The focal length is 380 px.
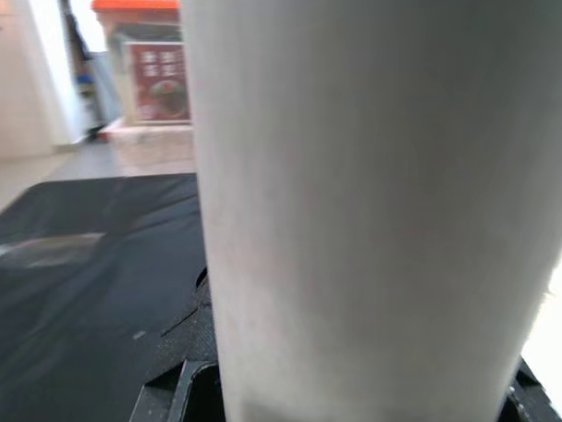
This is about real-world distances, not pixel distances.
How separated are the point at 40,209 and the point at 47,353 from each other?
0.282 m

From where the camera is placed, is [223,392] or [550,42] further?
[223,392]

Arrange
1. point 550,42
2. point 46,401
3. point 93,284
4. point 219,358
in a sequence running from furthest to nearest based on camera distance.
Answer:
point 93,284
point 46,401
point 219,358
point 550,42

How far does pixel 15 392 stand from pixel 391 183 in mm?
304

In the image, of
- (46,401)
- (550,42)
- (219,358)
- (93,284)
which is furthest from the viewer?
(93,284)

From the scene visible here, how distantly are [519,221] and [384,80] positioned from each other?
0.024 m

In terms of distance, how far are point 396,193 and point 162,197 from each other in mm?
522

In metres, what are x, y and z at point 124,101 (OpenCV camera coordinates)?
(-0.387, -0.271, 0.922)

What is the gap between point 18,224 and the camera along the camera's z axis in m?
0.456

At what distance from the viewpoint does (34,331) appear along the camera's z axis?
0.296 m

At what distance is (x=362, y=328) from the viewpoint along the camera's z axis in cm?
5.0

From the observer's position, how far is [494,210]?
0.141ft

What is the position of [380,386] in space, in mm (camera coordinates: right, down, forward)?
(15, 26, 55)

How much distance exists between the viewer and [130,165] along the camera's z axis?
918mm

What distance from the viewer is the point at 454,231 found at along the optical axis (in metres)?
0.044

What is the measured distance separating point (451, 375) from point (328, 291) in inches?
0.93

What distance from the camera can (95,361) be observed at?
0.272 metres

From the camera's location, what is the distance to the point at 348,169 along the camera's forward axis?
4.2 cm

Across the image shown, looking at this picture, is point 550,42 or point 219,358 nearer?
point 550,42

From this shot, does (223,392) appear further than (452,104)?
Yes

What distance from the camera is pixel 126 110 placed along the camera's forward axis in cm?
92.7

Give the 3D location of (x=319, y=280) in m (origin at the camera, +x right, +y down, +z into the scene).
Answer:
(0.005, 0.009, 0.049)

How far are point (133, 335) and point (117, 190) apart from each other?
1.035 feet
